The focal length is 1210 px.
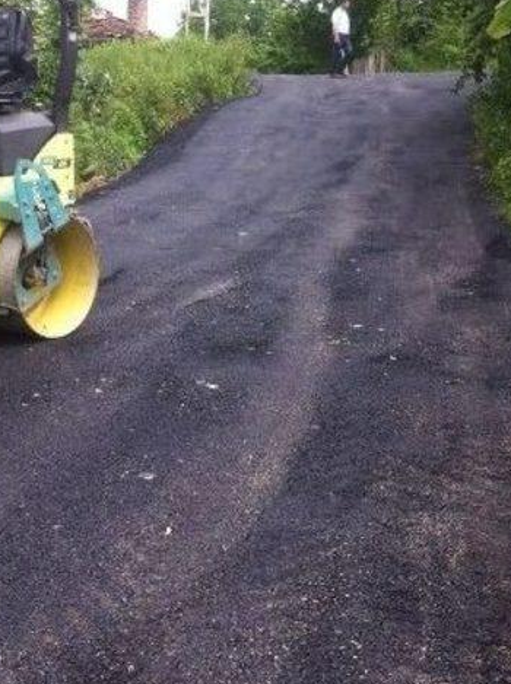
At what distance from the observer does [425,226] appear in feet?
37.0

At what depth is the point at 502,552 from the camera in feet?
14.4

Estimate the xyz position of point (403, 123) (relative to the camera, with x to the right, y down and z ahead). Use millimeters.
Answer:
(2168, -3206, 17705)

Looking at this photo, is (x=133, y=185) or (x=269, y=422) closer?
(x=269, y=422)

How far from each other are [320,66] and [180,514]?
2967cm

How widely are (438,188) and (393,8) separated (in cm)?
1855

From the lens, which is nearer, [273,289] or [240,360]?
[240,360]

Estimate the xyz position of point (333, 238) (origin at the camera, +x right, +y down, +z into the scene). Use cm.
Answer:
(68, -90, 1055)

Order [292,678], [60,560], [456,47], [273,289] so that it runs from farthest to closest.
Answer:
[456,47] > [273,289] > [60,560] > [292,678]

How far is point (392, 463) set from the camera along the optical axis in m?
5.22

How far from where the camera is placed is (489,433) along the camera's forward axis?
18.6 feet

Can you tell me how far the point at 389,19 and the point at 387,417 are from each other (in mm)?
26223

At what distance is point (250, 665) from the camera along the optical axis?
3.55m

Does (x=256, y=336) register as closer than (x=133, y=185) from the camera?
Yes

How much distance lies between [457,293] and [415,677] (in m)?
5.42

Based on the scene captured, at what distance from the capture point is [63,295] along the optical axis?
7.37m

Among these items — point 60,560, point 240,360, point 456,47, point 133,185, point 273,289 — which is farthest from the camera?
point 456,47

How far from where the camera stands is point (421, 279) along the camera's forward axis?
9100 mm

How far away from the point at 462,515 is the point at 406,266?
504cm

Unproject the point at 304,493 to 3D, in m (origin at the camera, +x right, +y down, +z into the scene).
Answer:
(0.20, 0.61, 4.86)

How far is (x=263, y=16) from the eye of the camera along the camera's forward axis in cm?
3732

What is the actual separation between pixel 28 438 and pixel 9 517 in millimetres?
899

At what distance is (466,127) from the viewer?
17138mm
